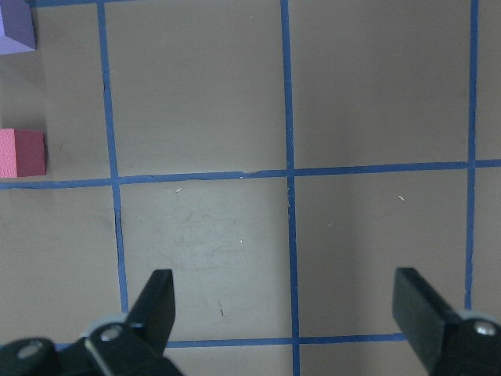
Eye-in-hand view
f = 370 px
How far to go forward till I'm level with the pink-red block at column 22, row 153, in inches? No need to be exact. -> roughly 12 in
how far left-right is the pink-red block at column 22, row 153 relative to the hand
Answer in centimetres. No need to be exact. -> left: 31 cm
